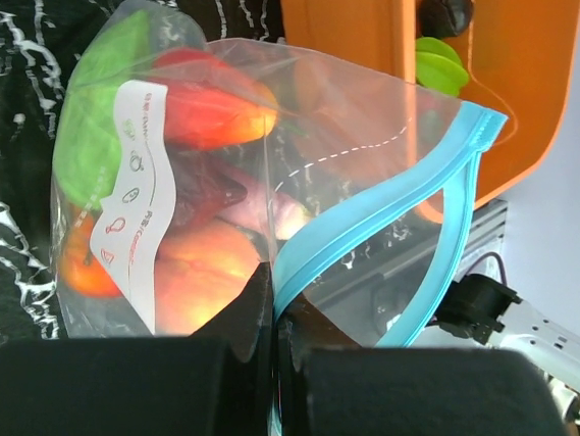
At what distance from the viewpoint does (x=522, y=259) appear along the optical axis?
826 millimetres

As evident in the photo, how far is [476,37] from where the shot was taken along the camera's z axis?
1.537 feet

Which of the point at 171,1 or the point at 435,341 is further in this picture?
the point at 435,341

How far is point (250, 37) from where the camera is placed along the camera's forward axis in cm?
36.3

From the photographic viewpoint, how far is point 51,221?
0.974 ft

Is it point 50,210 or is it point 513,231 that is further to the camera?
point 513,231

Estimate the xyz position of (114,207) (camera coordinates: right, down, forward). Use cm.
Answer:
(-10.0, -0.6, 22.4)

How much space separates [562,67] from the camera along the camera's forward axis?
41.7 centimetres

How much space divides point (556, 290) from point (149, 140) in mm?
857

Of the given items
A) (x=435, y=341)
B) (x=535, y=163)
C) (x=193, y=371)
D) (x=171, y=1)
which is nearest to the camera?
(x=193, y=371)

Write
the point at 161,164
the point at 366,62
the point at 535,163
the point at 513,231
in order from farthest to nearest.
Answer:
the point at 513,231 > the point at 535,163 > the point at 366,62 > the point at 161,164

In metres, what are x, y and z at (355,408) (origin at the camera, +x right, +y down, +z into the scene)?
(0.005, 0.015, 0.031)

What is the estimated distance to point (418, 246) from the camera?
64.1cm

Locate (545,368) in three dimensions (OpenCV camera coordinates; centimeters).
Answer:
(31.6, 18.5, 49.1)

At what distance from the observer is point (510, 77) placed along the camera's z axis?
0.457 meters

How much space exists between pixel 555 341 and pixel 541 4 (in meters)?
0.384

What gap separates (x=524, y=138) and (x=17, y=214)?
0.496 metres

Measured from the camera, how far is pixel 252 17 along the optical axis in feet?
1.181

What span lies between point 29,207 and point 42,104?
0.076 meters

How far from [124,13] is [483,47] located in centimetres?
39.6

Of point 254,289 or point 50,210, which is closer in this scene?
point 254,289

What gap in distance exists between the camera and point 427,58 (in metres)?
0.429

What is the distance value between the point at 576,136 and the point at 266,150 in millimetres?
656
